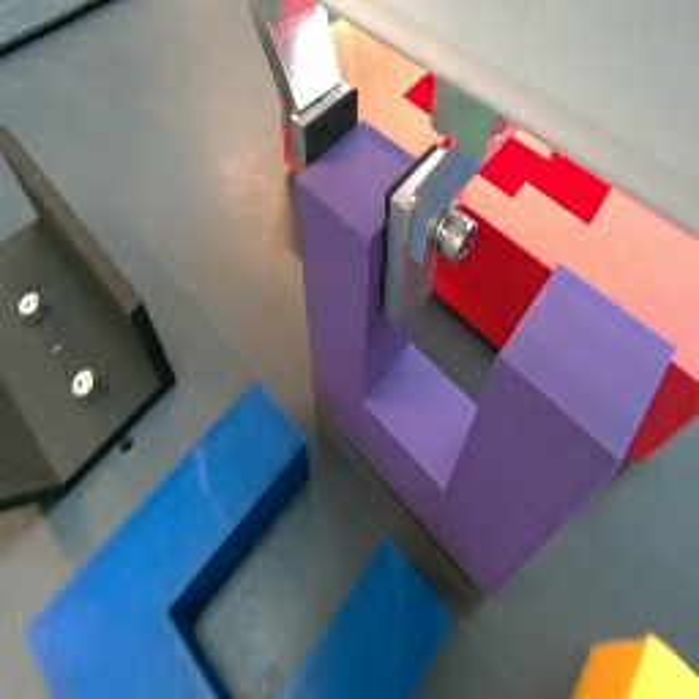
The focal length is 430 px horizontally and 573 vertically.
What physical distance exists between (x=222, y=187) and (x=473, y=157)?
19.3cm

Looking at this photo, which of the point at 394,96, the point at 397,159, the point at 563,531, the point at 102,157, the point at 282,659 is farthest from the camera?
the point at 102,157

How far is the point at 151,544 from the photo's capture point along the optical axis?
148mm

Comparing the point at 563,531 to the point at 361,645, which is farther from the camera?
the point at 563,531

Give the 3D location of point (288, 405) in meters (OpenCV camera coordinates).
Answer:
(-0.026, 0.020, 0.206)

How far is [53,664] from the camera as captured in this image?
0.132m

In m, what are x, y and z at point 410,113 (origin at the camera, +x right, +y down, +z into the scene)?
(0.035, -0.090, 0.215)

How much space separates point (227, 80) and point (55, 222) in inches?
6.62

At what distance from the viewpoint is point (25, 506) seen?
181 mm

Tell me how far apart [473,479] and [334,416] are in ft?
0.250

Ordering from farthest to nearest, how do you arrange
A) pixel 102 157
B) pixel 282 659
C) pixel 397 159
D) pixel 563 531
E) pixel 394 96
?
1. pixel 102 157
2. pixel 394 96
3. pixel 563 531
4. pixel 282 659
5. pixel 397 159

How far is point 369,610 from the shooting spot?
142mm

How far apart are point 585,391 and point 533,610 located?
10.5cm

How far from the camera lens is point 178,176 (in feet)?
0.882

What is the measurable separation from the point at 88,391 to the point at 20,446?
0.030m

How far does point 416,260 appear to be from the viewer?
127 mm

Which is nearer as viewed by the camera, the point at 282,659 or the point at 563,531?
the point at 282,659

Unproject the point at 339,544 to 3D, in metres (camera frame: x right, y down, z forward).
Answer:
(-0.001, 0.062, 0.180)

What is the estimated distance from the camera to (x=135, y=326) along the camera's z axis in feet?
0.562

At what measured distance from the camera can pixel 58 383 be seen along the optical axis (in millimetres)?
199

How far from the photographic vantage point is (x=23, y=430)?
0.611 feet

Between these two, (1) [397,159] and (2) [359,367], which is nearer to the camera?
(1) [397,159]

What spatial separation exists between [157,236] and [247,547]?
15.0cm
